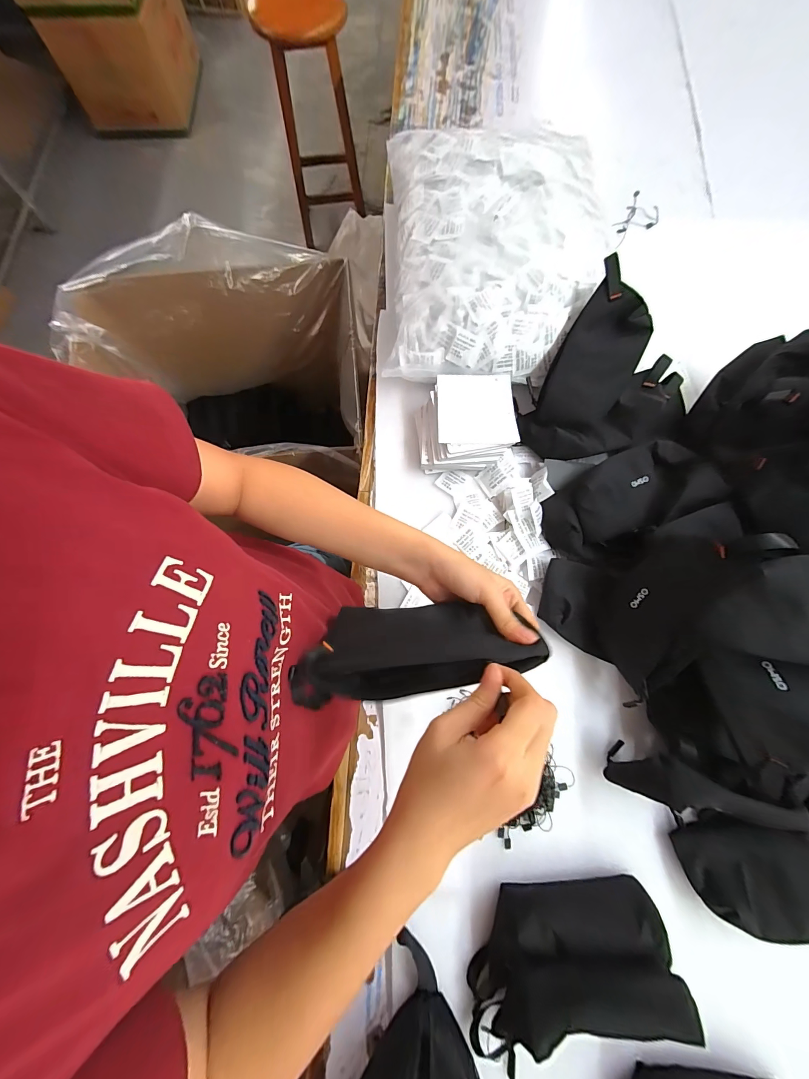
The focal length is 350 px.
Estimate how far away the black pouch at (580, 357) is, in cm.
47.8
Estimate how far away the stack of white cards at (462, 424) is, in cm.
49.9
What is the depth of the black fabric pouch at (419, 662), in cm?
29.9
